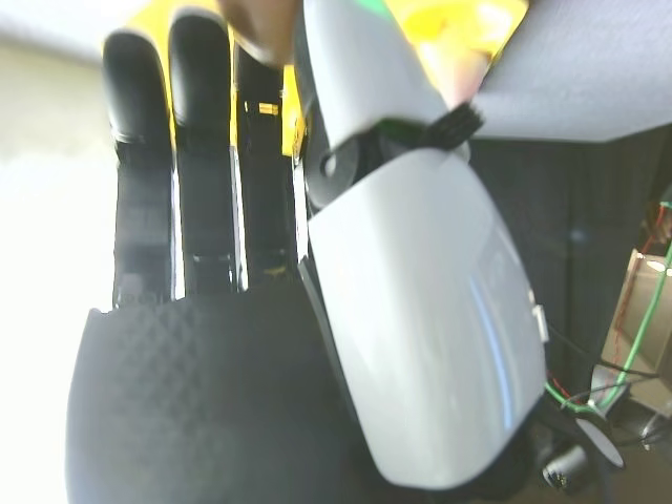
which is nearer, pixel (522, 231) or pixel (7, 40)
Answer in a sentence. -> Pixel (7, 40) is closest.
Tell me the distance from the viewpoint to pixel (71, 289). Roughly is fine. Tell me briefly. -> Around 13in.
In the actual world, pixel (71, 289) is how far from pixel (49, 167)? Roughly is fine. Answer in a sentence. -> They're about 5in apart.
If you measured from the camera, would pixel (64, 76) or pixel (586, 184) be closer? Answer in a sentence. -> It looks like pixel (64, 76) is nearer.
Report the depth value at pixel (633, 407). Roughly is fine. Answer in a sentence. -> I'd say 18in.
Pixel (49, 167) is how far from the camera? Roughly is fine. Tell me briefly. -> Maybe 12in.
